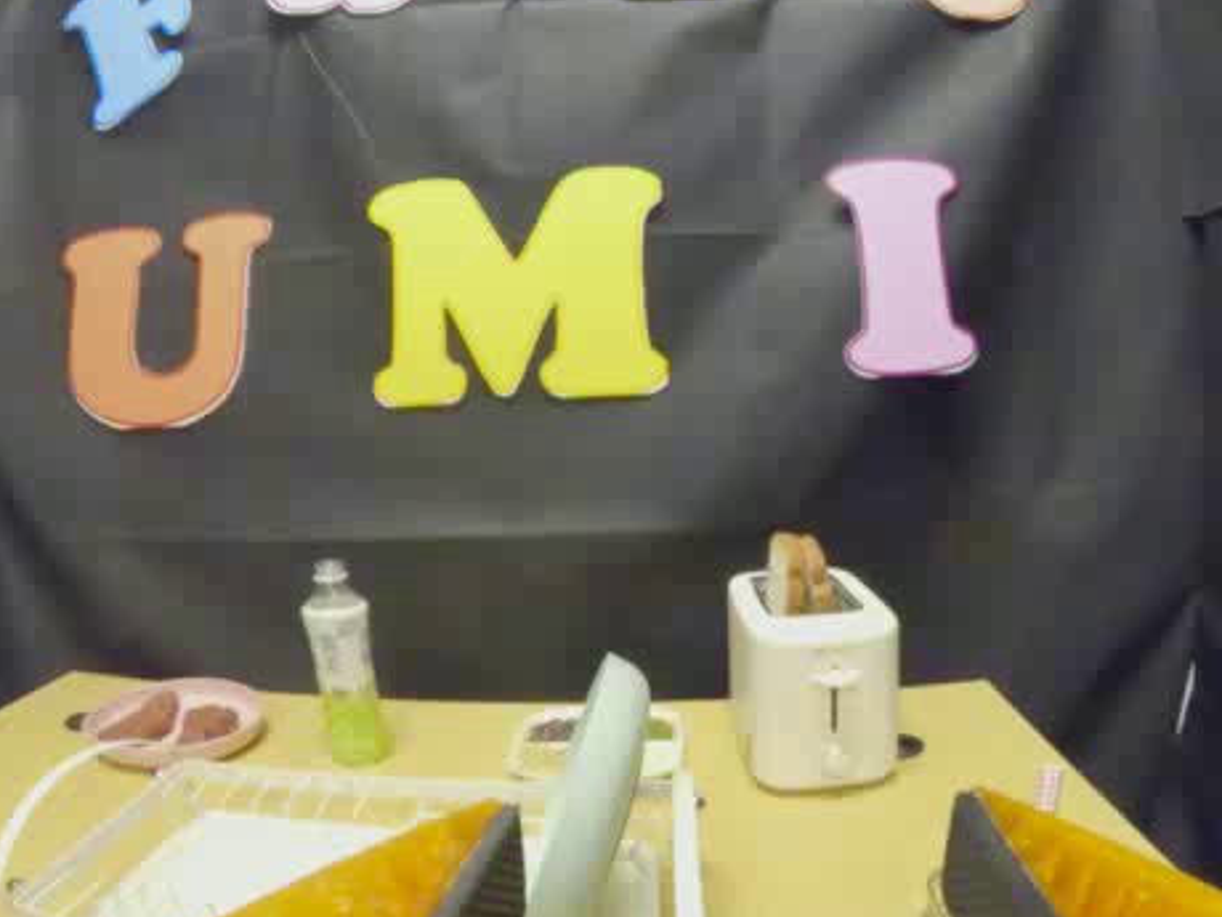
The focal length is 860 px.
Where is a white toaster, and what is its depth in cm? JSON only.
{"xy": [816, 679], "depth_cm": 66.2}
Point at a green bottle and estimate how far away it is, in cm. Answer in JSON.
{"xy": [344, 665], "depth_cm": 71.7}
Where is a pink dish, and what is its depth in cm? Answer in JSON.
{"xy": [195, 732], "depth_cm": 69.4}
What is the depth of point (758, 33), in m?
0.989
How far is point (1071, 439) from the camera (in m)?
1.048
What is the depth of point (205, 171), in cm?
88.3
